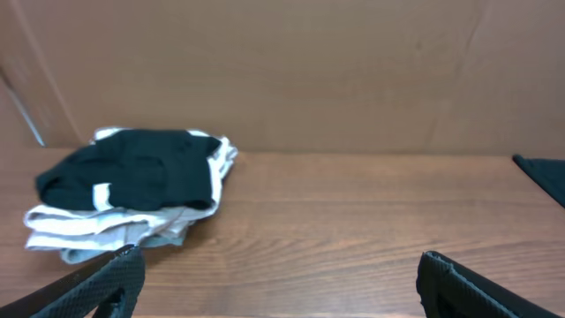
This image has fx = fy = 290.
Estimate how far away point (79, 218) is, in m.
0.38
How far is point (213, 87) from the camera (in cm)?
57.6
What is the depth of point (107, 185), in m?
0.37
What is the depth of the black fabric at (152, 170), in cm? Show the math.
True size ~ 21.8 cm
Edges: (51, 169), (208, 171)
Size in pixels = sqrt((208 - 51)**2 + (171 - 169)**2) = 157 px
Depth = focal length * true size / size in pixels = 290 * 21.8 / 157 = 40.3 cm
